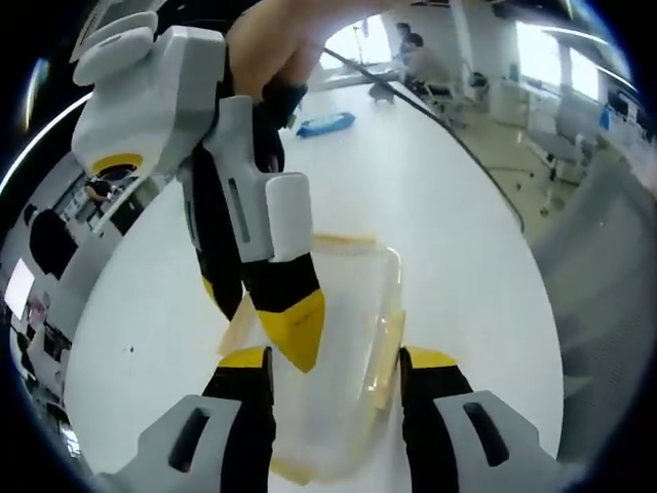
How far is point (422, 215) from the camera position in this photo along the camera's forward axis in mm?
270

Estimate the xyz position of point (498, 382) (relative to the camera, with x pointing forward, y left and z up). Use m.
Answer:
(0.119, -0.141, -0.117)

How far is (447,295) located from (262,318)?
17.6 cm

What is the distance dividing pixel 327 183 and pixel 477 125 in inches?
131.93

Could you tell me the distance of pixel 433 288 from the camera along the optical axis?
200 mm

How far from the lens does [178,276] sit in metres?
0.305

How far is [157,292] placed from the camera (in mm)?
293

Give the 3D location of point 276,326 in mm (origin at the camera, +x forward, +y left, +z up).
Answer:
(88, 25, -34)

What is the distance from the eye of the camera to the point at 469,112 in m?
2.664

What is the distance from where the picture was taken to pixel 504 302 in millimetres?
165

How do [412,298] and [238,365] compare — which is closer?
[238,365]

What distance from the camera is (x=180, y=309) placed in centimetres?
25.4

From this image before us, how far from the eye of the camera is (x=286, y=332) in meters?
0.088

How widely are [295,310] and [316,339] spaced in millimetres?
22

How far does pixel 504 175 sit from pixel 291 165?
83.20 inches

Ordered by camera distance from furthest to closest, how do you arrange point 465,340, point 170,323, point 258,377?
point 170,323
point 465,340
point 258,377

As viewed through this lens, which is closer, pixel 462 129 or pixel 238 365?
pixel 238 365
